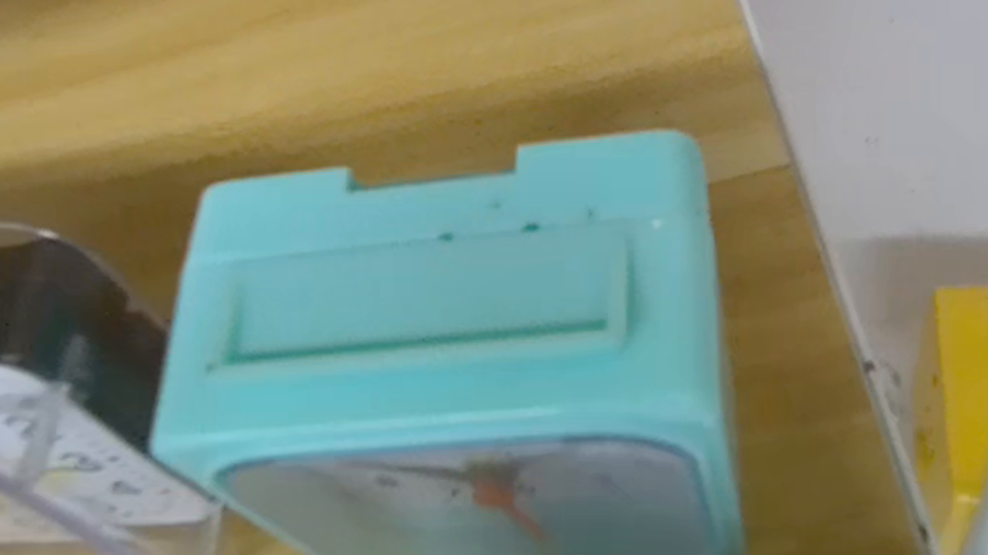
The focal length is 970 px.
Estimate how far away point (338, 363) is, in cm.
10.4
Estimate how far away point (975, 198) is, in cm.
34.7
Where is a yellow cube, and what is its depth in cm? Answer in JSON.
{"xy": [985, 377], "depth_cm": 24.9}
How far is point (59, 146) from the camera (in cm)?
22.1
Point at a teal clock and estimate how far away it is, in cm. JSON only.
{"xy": [451, 377], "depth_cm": 10.1}
